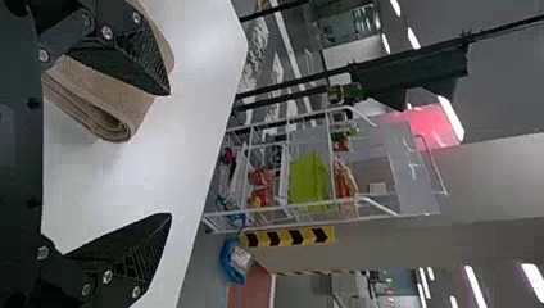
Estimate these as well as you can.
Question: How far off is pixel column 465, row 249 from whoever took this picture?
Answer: About 7 feet

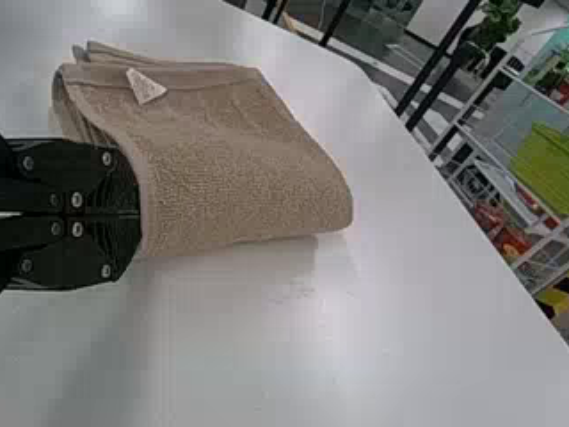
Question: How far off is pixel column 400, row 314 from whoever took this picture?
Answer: About 1 foot

